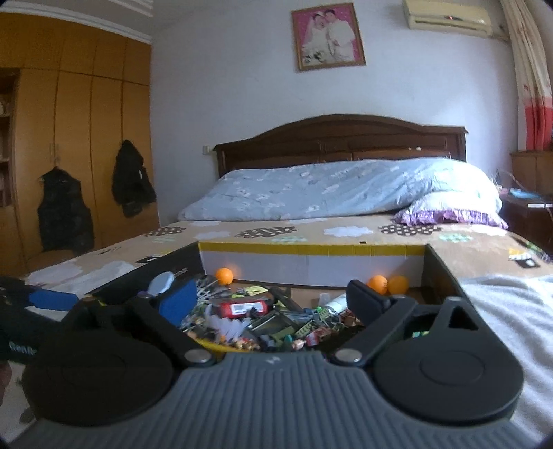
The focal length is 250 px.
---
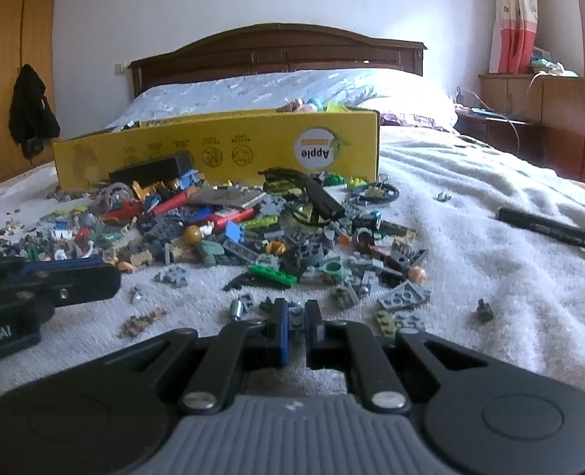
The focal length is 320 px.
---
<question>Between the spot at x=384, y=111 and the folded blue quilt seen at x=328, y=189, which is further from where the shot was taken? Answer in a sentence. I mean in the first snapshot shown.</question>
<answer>Between the spot at x=384, y=111 and the folded blue quilt seen at x=328, y=189, the one that lies farther from the camera is the spot at x=384, y=111.</answer>
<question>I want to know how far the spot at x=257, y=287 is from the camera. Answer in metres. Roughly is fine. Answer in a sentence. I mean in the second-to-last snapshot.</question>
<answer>The range from the camera to the spot at x=257, y=287 is 0.4 metres.</answer>
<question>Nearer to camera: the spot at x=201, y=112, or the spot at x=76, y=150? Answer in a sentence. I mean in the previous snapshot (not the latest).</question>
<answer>Measured from the camera, the closer of the spot at x=201, y=112 and the spot at x=76, y=150 is the spot at x=76, y=150.</answer>
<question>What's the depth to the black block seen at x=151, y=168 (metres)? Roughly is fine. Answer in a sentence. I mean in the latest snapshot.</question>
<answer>Looking through the camera, the black block seen at x=151, y=168 is about 0.3 metres away.</answer>
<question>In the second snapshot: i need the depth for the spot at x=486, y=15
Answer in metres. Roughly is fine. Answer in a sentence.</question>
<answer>In camera coordinates, the spot at x=486, y=15 has a depth of 1.7 metres.</answer>
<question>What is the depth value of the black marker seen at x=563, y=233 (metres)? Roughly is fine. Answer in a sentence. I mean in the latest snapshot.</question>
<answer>In camera coordinates, the black marker seen at x=563, y=233 has a depth of 0.2 metres.</answer>
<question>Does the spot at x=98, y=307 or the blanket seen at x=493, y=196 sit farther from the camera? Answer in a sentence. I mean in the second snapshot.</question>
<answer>Comparing the spot at x=98, y=307 with the blanket seen at x=493, y=196, the object at greater depth is the blanket seen at x=493, y=196.</answer>
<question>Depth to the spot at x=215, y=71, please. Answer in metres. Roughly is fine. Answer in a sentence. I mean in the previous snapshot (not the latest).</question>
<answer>The camera sees the spot at x=215, y=71 at a depth of 2.2 metres.</answer>
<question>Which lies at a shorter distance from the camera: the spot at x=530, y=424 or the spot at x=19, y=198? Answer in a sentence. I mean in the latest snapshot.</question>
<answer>Of the spot at x=19, y=198 and the spot at x=530, y=424, the one nearer the lens is the spot at x=530, y=424.</answer>
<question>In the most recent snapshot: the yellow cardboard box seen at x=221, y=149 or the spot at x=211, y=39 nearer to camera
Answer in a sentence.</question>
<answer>Comparing the yellow cardboard box seen at x=221, y=149 and the spot at x=211, y=39, the smaller distance from the camera belongs to the yellow cardboard box seen at x=221, y=149.</answer>
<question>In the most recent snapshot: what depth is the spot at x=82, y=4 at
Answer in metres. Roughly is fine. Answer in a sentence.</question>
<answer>The scene depth at the spot at x=82, y=4 is 1.8 metres.</answer>
